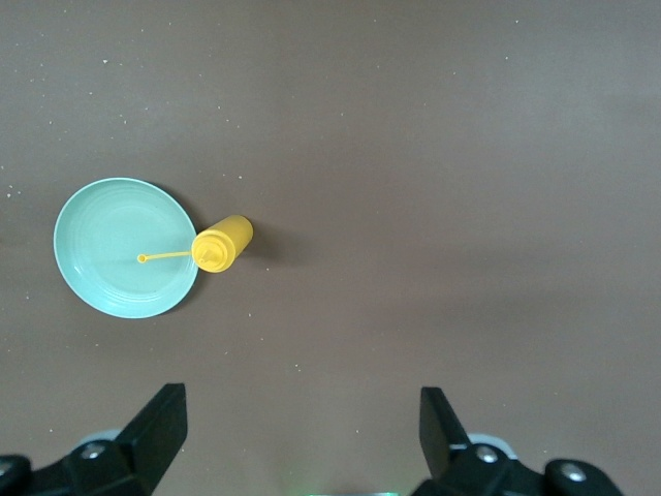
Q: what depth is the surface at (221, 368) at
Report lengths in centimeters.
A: The depth is 61.3 cm.
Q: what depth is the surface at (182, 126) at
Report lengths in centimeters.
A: The depth is 53.9 cm.
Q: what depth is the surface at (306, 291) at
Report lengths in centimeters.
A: The depth is 59.0 cm.
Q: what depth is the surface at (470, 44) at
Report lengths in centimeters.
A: The depth is 52.7 cm.
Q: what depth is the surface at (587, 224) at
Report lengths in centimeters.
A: The depth is 58.1 cm.
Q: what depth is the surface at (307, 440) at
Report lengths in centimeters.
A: The depth is 64.3 cm.
